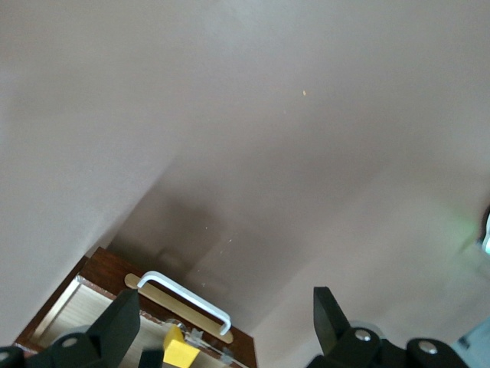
the yellow block L/R of the gripper: left
the white U-shaped handle at (x=151, y=275) L/R of the gripper: left
the white U-shaped handle at (x=151, y=275) distance from lens (inches): 17.6
Up/down to aim the jaws at the yellow block (camera frame): down
